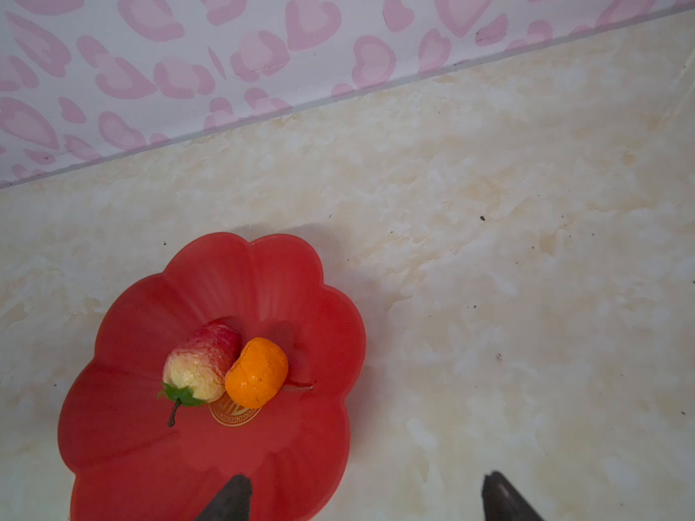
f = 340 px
<question>Hooking the strawberry near 197,365 and towing it leftward across the picture would take it which way, away from the centre or toward the centre?</question>
<answer>away from the centre</answer>
<question>Would telling the robot to swing its gripper leftward in the camera frame send it toward it or away from it, with respect to the small orange near 257,371?</question>
<answer>toward it</answer>
